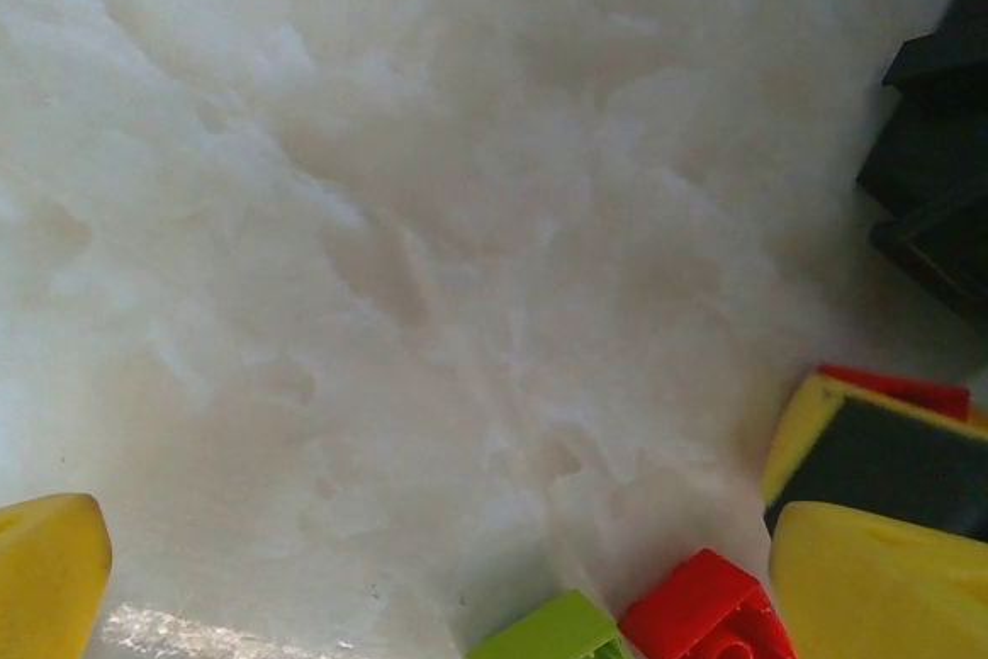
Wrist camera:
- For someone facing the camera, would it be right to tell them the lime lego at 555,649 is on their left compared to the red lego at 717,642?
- No.
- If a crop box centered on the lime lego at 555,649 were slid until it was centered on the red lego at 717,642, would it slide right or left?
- Right.
